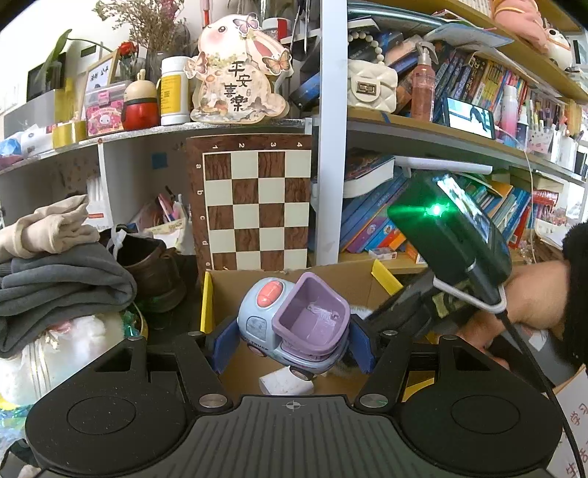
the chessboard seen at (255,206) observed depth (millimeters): 323
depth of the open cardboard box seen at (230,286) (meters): 0.350
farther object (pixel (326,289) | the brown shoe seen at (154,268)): brown shoe seen at (154,268)
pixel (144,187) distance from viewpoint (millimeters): 605
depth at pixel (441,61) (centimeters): 41.4
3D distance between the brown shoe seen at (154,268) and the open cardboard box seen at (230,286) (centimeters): 10.6
